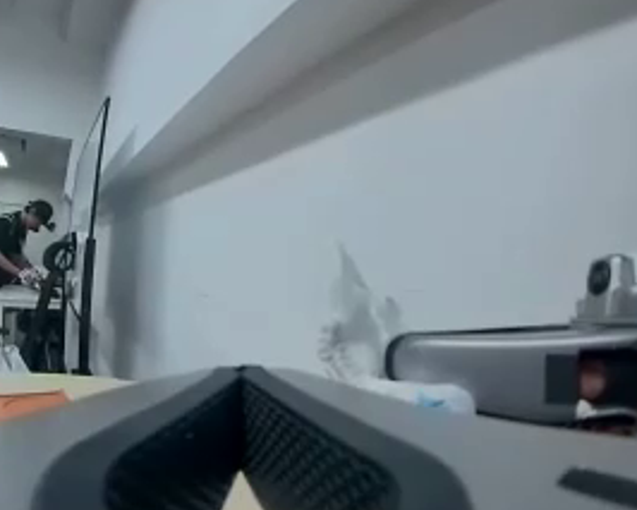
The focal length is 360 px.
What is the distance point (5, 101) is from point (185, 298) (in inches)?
110.28

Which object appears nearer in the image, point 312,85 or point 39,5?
point 312,85

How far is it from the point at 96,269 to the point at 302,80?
2.562 meters

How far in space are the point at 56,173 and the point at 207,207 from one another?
16.252 feet

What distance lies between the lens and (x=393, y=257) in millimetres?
568

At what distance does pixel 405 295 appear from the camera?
55.2 cm

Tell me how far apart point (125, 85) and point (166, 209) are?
887 mm

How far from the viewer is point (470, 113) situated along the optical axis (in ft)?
1.543

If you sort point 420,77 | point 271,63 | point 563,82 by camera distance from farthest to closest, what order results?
point 271,63 > point 420,77 > point 563,82

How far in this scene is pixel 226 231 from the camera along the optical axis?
38.17 inches

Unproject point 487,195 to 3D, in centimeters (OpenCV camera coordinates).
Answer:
(22.0, -7.2, 46.0)

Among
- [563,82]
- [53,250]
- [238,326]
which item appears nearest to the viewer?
[563,82]

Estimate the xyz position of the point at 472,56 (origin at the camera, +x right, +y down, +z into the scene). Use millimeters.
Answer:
(229, -269, 459)

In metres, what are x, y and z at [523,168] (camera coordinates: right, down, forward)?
(0.255, -0.098, 0.425)

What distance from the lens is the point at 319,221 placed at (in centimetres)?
69.4

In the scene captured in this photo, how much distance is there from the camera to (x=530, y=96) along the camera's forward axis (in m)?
0.409

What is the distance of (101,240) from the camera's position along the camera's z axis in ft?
8.073

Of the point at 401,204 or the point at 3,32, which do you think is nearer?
the point at 401,204

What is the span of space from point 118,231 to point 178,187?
41.35 inches

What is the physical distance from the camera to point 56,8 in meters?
2.132

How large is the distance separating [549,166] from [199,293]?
0.949 meters

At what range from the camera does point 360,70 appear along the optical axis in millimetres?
614

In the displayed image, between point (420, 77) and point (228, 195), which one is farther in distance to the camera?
point (228, 195)
